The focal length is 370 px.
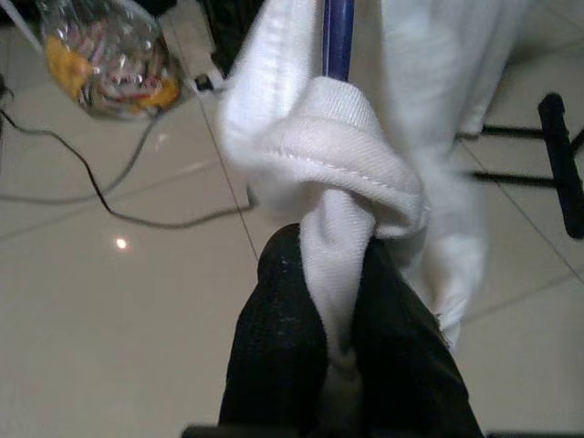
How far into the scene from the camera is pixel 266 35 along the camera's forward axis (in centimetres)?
11.1

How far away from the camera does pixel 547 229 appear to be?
2.501 ft

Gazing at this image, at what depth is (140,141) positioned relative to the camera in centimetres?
100.2

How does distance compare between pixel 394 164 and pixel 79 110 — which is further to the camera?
pixel 79 110

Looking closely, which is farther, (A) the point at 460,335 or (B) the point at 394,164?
(A) the point at 460,335

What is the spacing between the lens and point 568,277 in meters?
0.71

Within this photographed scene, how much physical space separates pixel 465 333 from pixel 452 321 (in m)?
0.04

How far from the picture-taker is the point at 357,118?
0.07 m

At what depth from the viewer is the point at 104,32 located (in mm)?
968

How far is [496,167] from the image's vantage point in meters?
0.85

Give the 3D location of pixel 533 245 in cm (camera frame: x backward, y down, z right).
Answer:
(-74.5, 5.8, 47.2)

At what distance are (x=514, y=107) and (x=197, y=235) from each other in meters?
0.84

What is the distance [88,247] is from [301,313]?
919 millimetres

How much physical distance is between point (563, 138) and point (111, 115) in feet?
3.76

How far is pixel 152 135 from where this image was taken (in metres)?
1.01

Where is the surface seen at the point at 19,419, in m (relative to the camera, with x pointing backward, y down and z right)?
(-0.672, 0.366, -0.503)

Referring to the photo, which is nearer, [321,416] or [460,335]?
[321,416]
